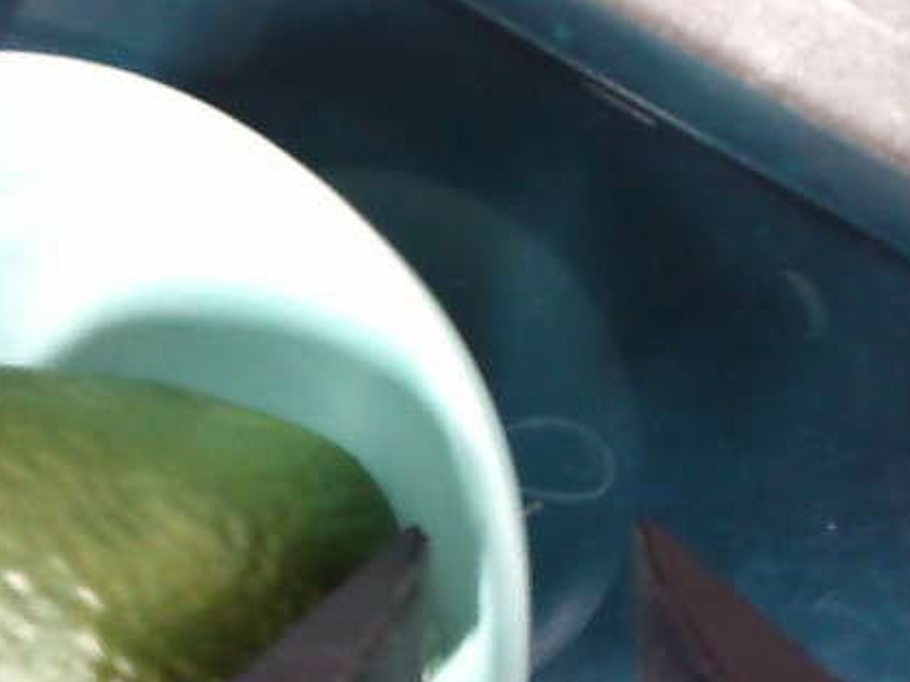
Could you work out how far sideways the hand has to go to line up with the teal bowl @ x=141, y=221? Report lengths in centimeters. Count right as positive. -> -5.3
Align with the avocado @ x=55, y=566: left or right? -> left
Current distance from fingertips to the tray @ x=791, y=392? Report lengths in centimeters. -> 4.9
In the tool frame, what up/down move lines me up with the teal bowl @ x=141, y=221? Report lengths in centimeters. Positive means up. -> 3.7
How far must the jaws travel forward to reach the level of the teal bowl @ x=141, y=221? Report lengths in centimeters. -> 2.5
